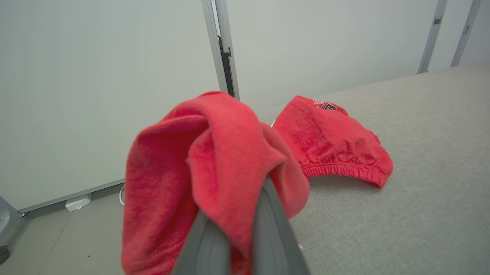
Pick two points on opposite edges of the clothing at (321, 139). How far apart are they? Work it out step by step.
Actual size: about 17.8 cm
Edge pixels: (284, 109), (379, 187)
Size in the image = sqrt((379 - 284)^2 + (187 - 109)^2) = 123 px
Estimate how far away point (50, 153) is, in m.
0.654
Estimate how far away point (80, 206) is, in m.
0.783
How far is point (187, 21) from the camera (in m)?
0.596
